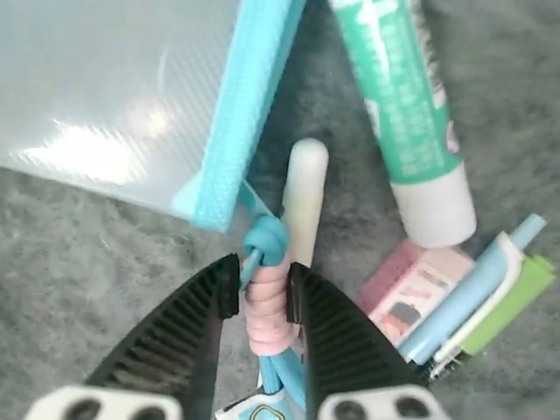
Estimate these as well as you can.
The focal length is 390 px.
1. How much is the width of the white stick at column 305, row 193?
Probably around 12 mm.
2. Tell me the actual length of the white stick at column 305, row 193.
About 37 mm.
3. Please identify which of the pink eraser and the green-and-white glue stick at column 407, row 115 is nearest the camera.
The green-and-white glue stick is nearer the lens.
